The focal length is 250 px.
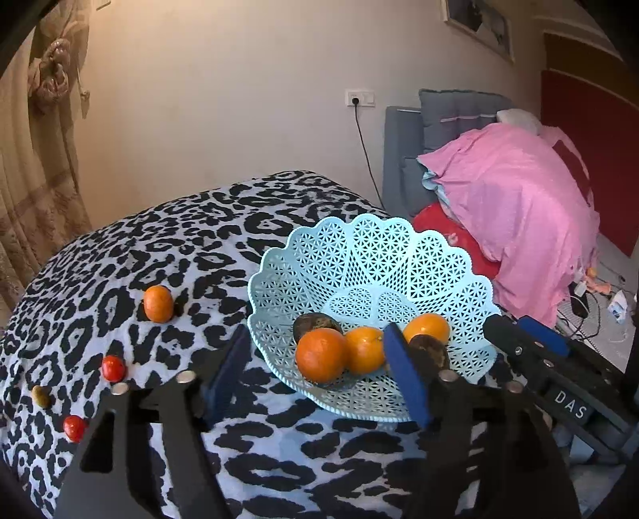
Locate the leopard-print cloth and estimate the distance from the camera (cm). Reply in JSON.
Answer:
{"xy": [159, 239], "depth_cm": 35.0}

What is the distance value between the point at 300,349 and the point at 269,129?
45.08 inches

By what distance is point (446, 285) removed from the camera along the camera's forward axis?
0.232 metres

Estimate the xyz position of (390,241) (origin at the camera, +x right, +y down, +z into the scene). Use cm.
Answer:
(8.5, -2.5, 27.3)

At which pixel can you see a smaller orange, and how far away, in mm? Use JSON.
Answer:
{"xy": [366, 349], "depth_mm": 169}

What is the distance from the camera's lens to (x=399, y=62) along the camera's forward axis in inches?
39.78

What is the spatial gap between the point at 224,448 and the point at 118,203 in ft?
4.205

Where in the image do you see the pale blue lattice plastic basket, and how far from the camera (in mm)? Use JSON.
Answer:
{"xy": [359, 255], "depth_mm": 277}

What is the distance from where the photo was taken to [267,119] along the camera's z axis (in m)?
1.006

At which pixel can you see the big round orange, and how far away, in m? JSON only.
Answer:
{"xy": [321, 355], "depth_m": 0.150}

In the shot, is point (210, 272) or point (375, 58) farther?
point (375, 58)

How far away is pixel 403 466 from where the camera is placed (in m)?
0.124

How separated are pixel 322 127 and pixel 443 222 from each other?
0.771 m

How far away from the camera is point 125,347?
0.197 metres

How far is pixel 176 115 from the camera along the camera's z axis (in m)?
0.823

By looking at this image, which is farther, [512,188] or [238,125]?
[238,125]

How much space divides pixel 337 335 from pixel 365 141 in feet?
4.369

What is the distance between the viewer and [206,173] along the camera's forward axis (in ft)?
3.404

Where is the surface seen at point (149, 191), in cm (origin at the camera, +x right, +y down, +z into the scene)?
(-81.3, -35.3, 95.7)

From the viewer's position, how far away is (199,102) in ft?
2.738

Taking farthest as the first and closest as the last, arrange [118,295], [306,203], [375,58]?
[375,58] → [306,203] → [118,295]
